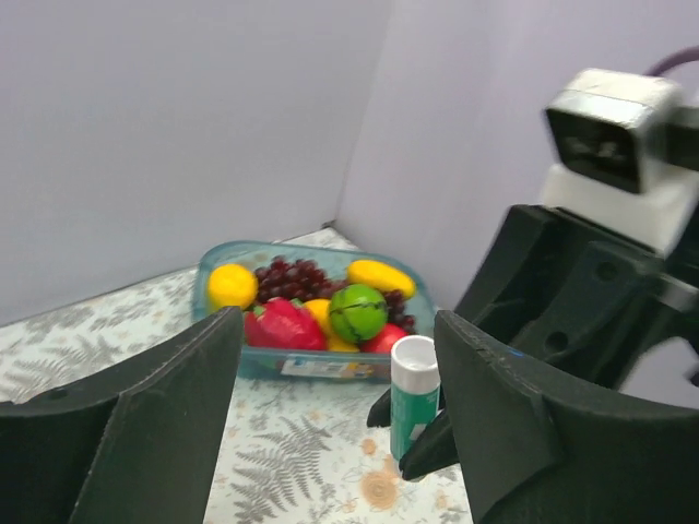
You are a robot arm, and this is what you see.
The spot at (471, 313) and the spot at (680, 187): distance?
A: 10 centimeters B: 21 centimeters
A: 10 centimeters
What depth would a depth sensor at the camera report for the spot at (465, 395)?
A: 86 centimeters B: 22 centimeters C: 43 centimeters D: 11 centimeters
D: 11 centimeters
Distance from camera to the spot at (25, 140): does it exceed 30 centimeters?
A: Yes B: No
A: Yes
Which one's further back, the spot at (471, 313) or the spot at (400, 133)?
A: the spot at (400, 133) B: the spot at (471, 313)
A: the spot at (400, 133)
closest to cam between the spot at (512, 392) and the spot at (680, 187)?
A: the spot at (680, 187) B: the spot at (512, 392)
B: the spot at (512, 392)
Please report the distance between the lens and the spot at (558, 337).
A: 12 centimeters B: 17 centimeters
B: 17 centimeters
